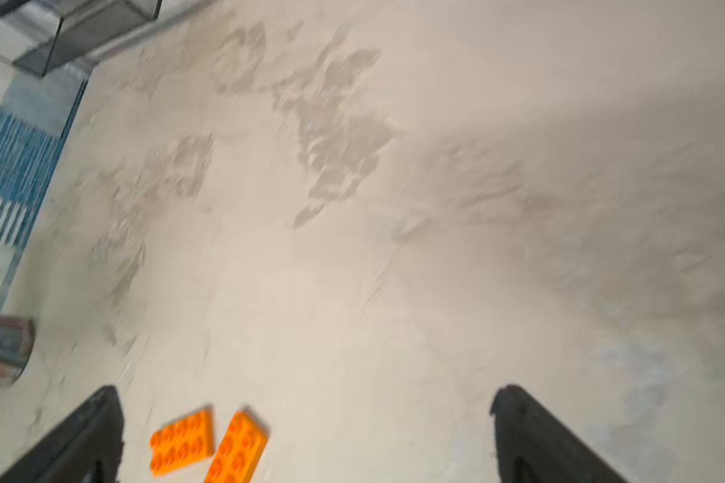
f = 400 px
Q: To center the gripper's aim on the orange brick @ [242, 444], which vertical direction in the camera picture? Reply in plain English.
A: Should be down.
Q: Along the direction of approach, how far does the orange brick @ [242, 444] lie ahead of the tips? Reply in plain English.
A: Close to 126 mm.
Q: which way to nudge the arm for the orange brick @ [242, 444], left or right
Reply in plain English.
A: Confirmed: left.
